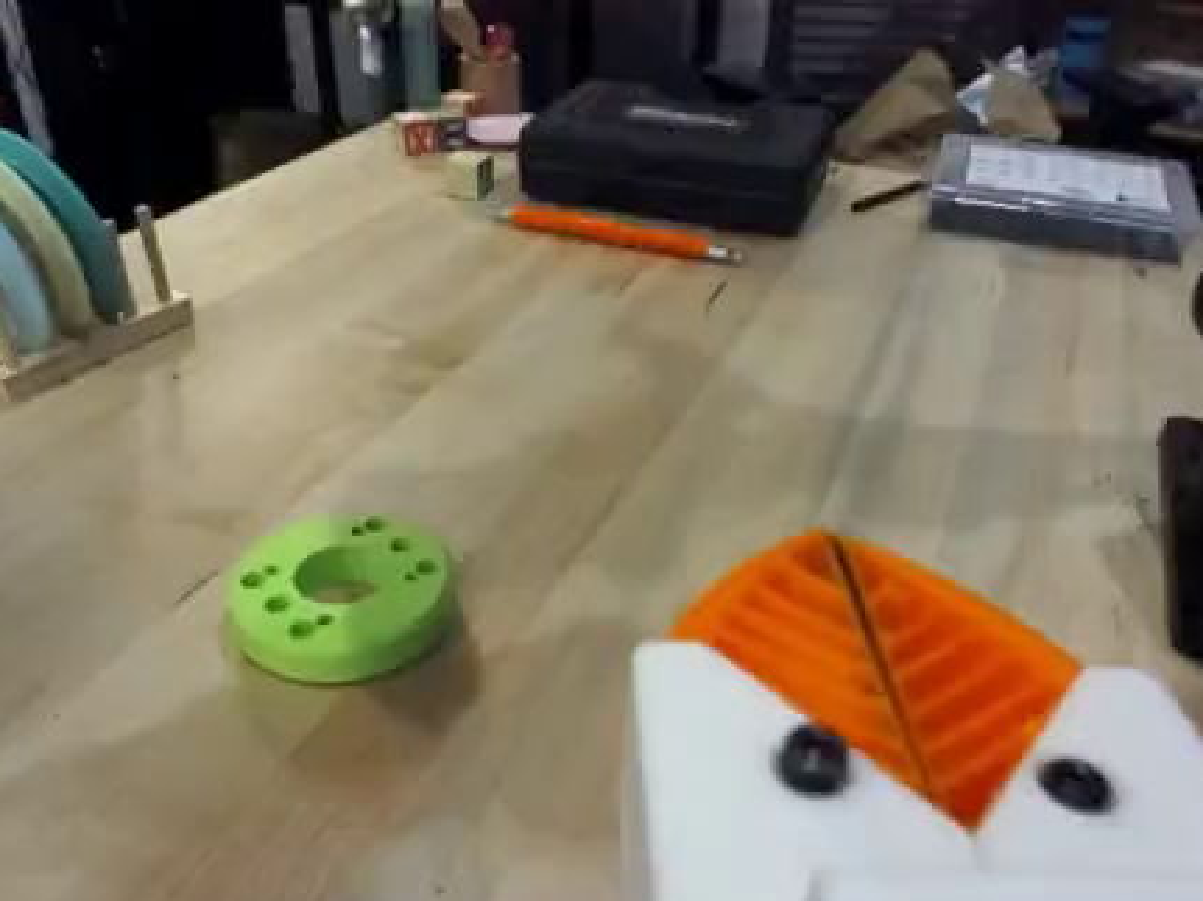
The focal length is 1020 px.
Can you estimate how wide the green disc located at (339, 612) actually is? It's about 8.6 cm across.
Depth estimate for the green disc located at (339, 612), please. Around 38.9 cm.
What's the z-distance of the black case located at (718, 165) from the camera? The depth is 75.8 cm.
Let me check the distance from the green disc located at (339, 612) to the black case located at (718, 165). About 51.1 cm, straight-line.
